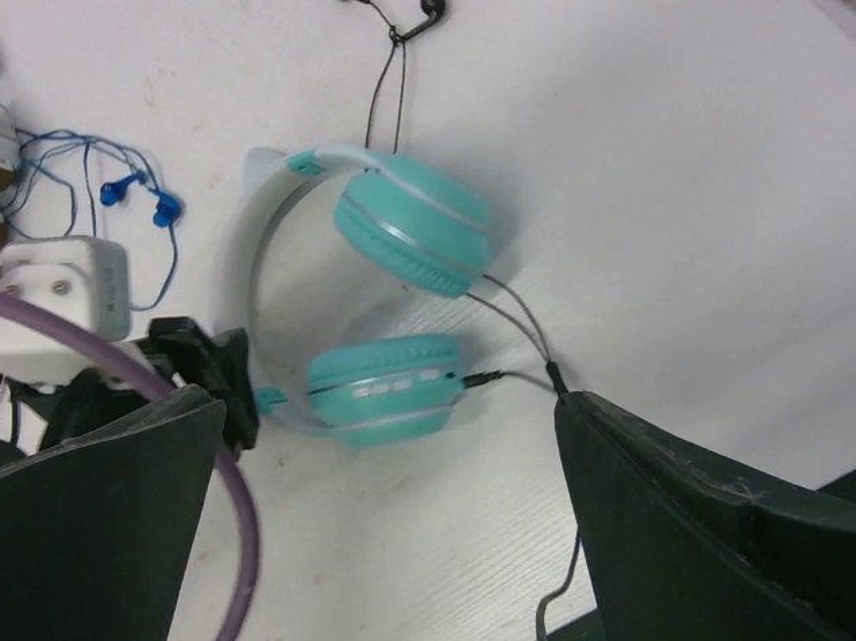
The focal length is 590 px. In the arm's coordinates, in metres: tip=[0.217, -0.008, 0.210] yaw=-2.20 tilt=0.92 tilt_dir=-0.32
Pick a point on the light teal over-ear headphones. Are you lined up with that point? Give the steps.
Light teal over-ear headphones: at (378, 398)
Spot straight below the gripper: (521, 348)
Gap right in the picture ≈ -0.061 m
Gap up in the picture ≈ -0.023 m
Picture right, in the arm's axes = (cos(yaw), sin(yaw)) = (cos(-2.20), sin(-2.20)) = (-0.589, -0.808)
Picture up, in the arm's axes = (-sin(yaw), cos(yaw)) = (0.808, -0.589)
Move = gap right · picture right + gap up · picture up = -0.061 · (-0.589, -0.808) + (-0.023) · (0.808, -0.589) = (0.017, 0.063) m
Target = tip + move = (0.217, -0.008) + (0.017, 0.063) = (0.234, 0.055) m
Length of the move = √(0.017² + 0.063²) = 0.065 m
Lined up (within 0.02 m)? 0.065 ≥ 0.02, so no
